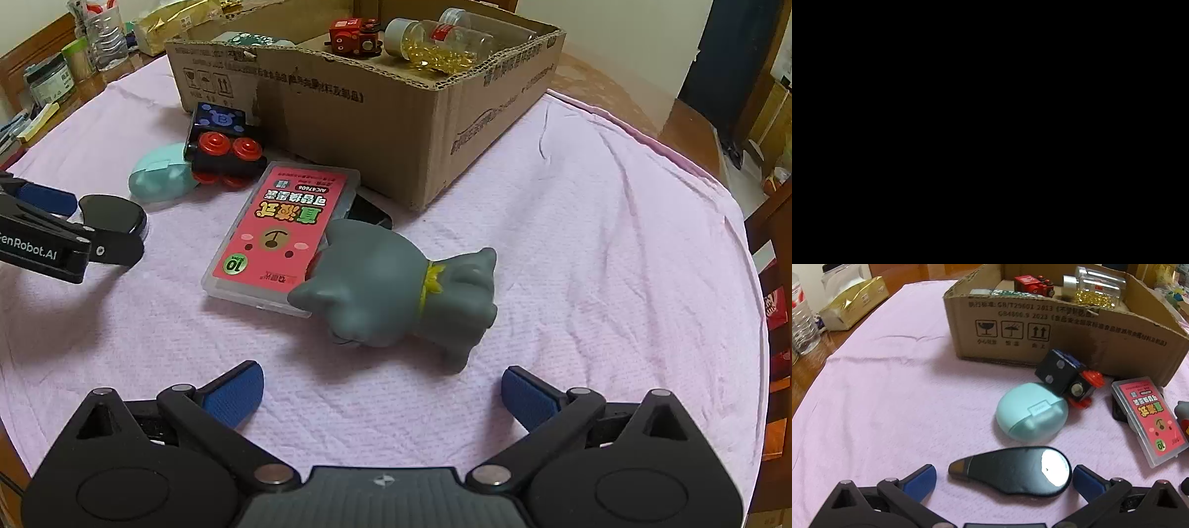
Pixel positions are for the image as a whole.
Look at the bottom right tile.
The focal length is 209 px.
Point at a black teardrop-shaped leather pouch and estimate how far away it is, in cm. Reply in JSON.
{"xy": [1015, 471], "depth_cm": 14.0}
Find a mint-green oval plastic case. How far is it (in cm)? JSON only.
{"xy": [1032, 414], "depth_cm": 15.3}
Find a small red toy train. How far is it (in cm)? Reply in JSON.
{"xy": [1033, 285], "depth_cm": 26.1}
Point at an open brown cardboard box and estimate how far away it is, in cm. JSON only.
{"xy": [1021, 340], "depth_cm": 18.7}
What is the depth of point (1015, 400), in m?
0.161
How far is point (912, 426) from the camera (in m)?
0.172
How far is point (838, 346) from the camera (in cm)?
25.9
